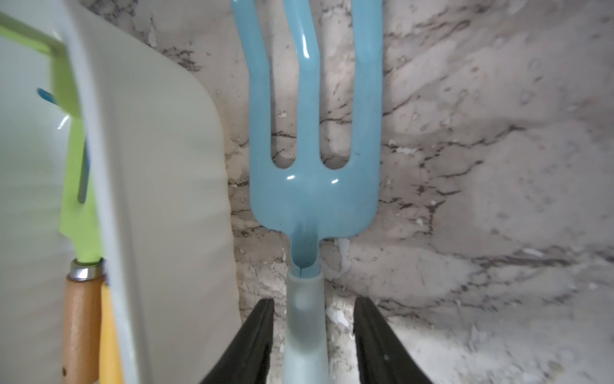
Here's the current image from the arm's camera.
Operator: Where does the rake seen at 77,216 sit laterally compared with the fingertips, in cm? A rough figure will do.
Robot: left by 15
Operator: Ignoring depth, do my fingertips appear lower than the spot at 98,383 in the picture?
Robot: no
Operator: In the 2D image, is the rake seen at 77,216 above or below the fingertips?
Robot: above
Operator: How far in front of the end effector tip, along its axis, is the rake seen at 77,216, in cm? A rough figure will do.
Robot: 5
